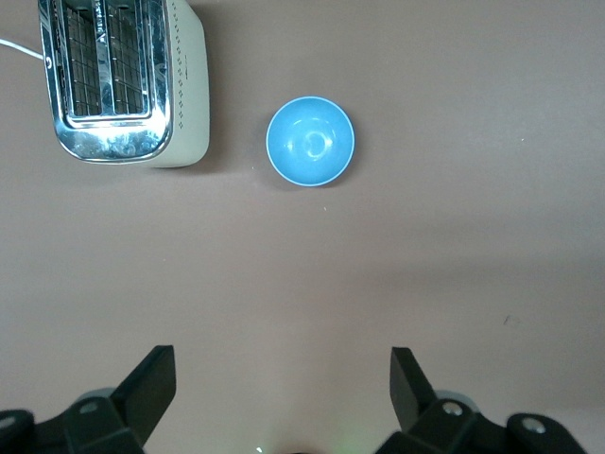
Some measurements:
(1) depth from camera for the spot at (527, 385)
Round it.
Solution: 64 centimetres.
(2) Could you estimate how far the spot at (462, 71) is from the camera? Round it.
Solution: 58 centimetres.
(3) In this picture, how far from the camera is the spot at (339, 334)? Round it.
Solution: 65 centimetres.
